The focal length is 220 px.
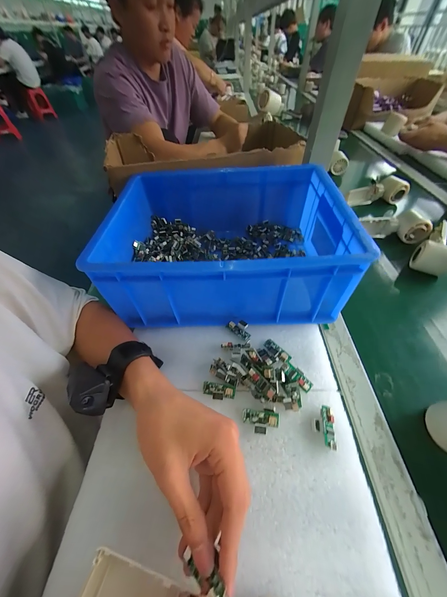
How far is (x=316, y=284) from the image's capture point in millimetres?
288

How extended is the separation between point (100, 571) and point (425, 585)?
26.7 centimetres

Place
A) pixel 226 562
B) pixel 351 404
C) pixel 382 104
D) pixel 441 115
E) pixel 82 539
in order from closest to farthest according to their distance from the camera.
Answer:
pixel 226 562 < pixel 82 539 < pixel 351 404 < pixel 441 115 < pixel 382 104

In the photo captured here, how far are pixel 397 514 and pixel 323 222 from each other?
377mm

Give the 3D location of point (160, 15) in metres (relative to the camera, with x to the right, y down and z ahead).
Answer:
(-0.197, -0.887, 0.701)

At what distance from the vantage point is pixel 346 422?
24.4 cm

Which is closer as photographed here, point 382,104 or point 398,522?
point 398,522

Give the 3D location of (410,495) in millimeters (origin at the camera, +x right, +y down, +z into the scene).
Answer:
(190, 201, 228)

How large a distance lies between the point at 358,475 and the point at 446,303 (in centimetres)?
60.9

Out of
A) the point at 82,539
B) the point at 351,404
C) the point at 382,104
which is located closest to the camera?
the point at 82,539

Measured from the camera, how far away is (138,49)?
733mm

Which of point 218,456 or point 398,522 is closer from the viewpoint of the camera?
point 218,456

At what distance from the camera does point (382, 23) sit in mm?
1262

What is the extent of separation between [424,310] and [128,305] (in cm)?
74.9

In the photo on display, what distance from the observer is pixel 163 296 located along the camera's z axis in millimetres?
291

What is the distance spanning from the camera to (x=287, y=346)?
0.305 m

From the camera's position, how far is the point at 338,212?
0.306 m

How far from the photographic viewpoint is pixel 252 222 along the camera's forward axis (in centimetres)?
46.9

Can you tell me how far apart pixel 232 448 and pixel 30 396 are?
201 millimetres

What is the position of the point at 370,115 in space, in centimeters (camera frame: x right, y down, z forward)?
(70.1, -87.2, 106.5)

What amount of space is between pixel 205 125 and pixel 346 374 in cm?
122.0

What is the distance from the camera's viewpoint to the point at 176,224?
461mm
